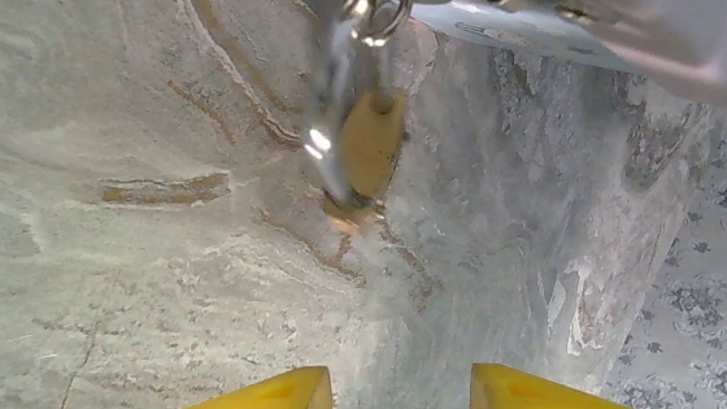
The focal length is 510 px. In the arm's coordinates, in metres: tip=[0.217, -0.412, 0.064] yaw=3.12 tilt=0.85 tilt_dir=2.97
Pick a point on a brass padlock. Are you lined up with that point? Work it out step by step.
Brass padlock: pixel (368, 142)
Spot straight below the gripper: (245, 275)
Offset right in the picture ≈ 0.041 m
Offset up in the picture ≈ 0.020 m
Picture right, in the arm's axes = (cos(yaw), sin(yaw)) = (cos(3.12), sin(3.12)) = (-1.000, 0.022)
Picture up, in the arm's axes = (-sin(yaw), cos(yaw)) = (-0.022, -1.000)
Move = offset right · picture right + offset up · picture up = 0.041 · (-1.000, 0.022) + 0.020 · (-0.022, -1.000) = (-0.041, -0.019) m
New position = tip + move = (0.217, -0.412) + (-0.041, -0.019) = (0.176, -0.431) m
Length of the move = √((-0.041)² + (-0.019)²) = 0.045 m
Lined up (within 0.02 m)? 0.045 ≥ 0.02, so no
